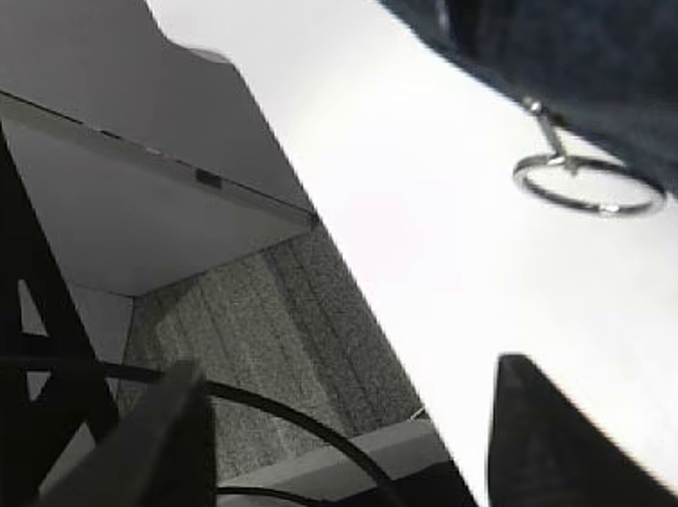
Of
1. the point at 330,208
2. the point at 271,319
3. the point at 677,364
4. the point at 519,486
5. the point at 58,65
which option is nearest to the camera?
the point at 519,486

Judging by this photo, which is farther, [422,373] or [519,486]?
[422,373]

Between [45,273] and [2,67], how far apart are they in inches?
23.93

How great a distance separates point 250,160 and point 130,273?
364mm

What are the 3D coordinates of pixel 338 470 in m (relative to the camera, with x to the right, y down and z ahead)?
(-0.001, 0.181, 0.739)

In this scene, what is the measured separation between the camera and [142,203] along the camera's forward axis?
123.8cm

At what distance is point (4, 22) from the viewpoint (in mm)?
962

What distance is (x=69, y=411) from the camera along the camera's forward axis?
1.566 ft

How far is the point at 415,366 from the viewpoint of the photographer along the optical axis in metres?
0.279

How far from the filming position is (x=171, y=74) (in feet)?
3.608

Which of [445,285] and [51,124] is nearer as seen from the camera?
[445,285]

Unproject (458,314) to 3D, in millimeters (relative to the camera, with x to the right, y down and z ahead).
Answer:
(37, 19, 274)

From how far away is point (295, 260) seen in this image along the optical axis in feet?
4.577

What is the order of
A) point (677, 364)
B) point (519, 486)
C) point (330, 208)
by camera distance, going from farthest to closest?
1. point (330, 208)
2. point (677, 364)
3. point (519, 486)

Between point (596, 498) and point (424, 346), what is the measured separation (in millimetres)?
196

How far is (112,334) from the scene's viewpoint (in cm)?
156.5

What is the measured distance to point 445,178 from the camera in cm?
29.0

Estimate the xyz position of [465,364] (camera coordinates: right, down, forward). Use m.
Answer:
(0.038, 0.034, 0.267)

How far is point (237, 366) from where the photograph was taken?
4.702ft

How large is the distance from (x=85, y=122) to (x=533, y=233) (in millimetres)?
918

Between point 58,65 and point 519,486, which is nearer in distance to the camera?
point 519,486

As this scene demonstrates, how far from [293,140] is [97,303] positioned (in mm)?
1275

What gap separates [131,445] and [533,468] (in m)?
0.042
